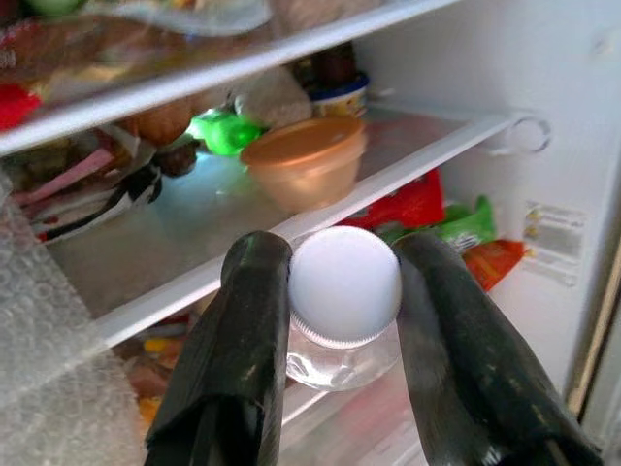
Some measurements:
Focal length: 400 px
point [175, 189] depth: 52.0 cm
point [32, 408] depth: 21.1 cm
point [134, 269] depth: 37.1 cm
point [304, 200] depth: 37.1 cm
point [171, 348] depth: 44.6 cm
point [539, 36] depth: 41.0 cm
